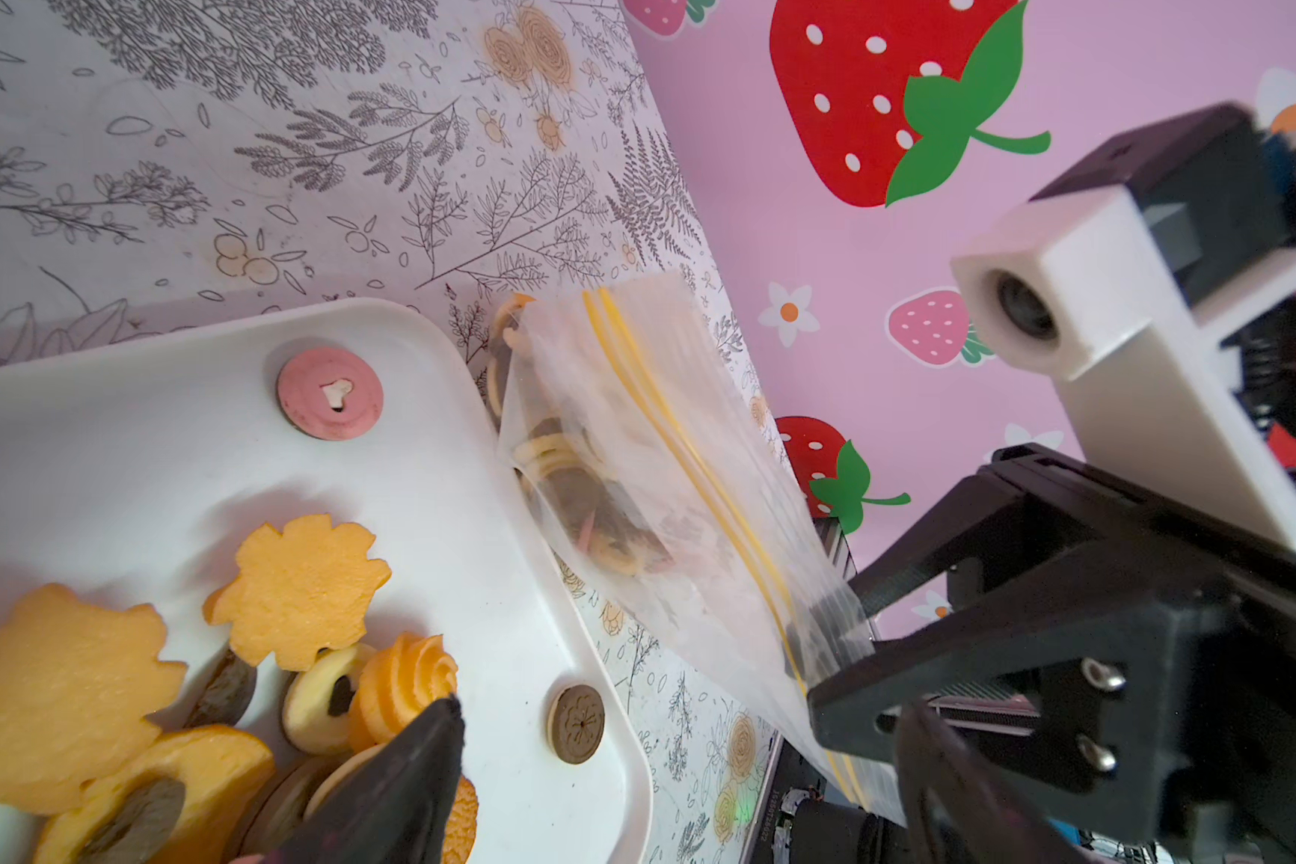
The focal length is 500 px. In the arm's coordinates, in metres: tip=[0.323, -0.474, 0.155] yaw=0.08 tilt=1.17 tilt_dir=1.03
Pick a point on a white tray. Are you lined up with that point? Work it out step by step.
White tray: at (145, 454)
Spot straight below the gripper: (389, 690)
Offset right in the image ≈ -0.070 m
Offset up in the image ≈ 0.058 m
Image right, in the arm's axes = (cos(yaw), sin(yaw)) = (cos(0.08), sin(0.08)) = (0.997, 0.080)
Image up, in the arm's axes = (-sin(yaw), cos(yaw)) = (-0.080, 0.997)
Move = offset right × image right + offset up × image up = -0.070 × (0.997, 0.080) + 0.058 × (-0.080, 0.997) = (-0.074, 0.052) m
Target = tip + move = (0.323, -0.474) + (-0.074, 0.052) = (0.249, -0.422) m
Length of the move = √((-0.074)² + 0.052²) = 0.090 m
Lined up (within 0.02 m)? 0.090 ≥ 0.02, so no
